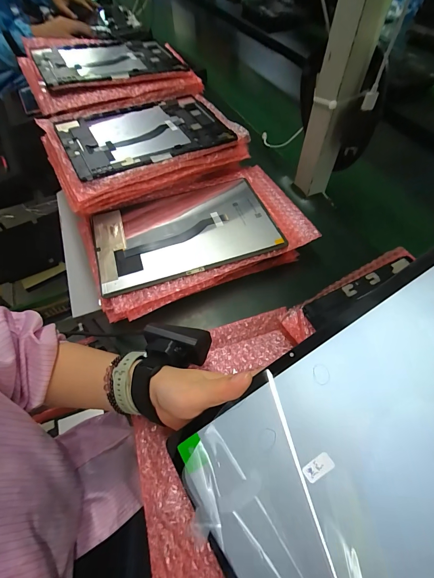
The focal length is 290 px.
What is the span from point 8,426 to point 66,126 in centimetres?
42.6

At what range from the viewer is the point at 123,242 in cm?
39.9

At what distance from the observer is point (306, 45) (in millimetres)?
922

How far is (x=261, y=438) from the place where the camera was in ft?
0.688

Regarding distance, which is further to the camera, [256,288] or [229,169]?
[229,169]

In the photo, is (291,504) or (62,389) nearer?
(291,504)

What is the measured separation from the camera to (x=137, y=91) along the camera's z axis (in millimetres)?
495

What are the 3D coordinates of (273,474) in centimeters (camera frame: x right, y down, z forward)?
(4.0, 13.1, 20.4)

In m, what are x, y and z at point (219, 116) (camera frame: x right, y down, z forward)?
(0.004, -0.300, 0.501)

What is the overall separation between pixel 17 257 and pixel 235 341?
1118 millimetres

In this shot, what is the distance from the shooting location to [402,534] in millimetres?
164

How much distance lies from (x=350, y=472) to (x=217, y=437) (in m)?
0.092

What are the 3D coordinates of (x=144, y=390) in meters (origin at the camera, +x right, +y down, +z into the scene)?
(-0.069, 0.096, 0.272)

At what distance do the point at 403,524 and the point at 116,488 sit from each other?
35.6 centimetres

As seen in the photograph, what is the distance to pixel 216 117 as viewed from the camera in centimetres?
49.7

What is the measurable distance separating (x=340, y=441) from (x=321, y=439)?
11mm

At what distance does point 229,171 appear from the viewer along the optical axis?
0.485 meters

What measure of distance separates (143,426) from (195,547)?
11.3cm

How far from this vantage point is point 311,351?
7.81 inches

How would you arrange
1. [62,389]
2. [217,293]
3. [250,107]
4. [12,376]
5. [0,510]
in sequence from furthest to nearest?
[250,107] → [217,293] → [62,389] → [12,376] → [0,510]

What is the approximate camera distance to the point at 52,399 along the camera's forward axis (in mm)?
315

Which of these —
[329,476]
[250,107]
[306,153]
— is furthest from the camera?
[250,107]

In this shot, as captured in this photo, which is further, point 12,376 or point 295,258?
point 295,258
